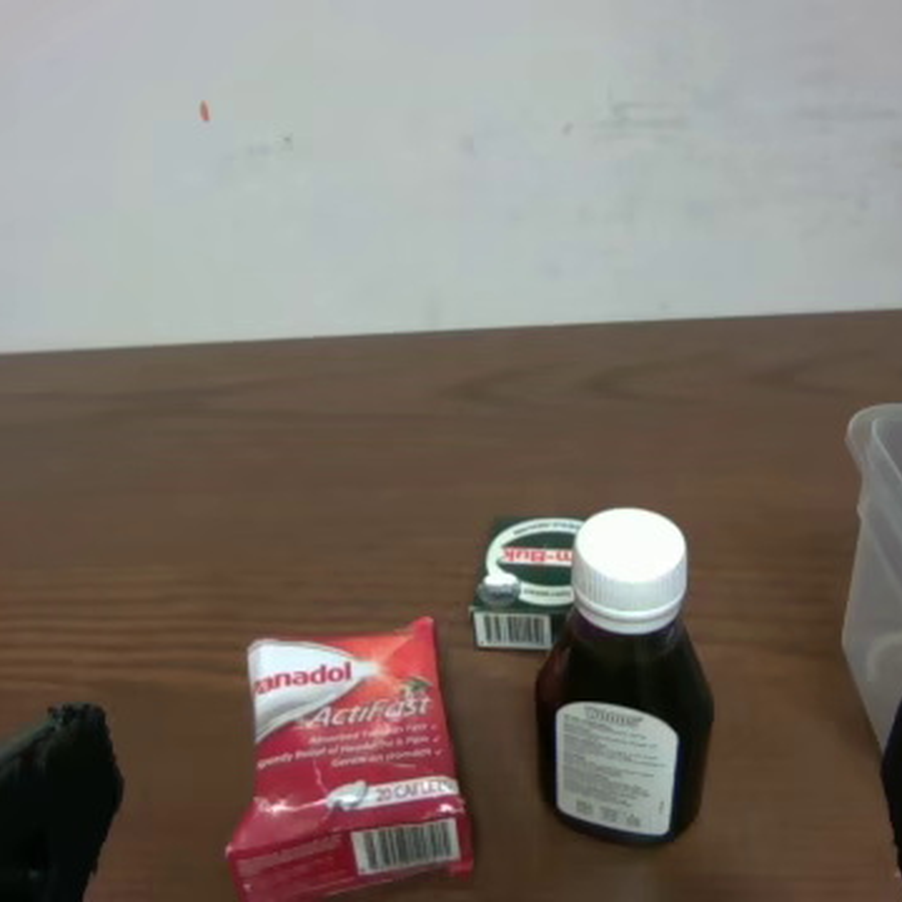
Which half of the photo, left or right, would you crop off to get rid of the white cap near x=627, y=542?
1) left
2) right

2)

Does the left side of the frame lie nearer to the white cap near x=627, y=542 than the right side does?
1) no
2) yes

1)

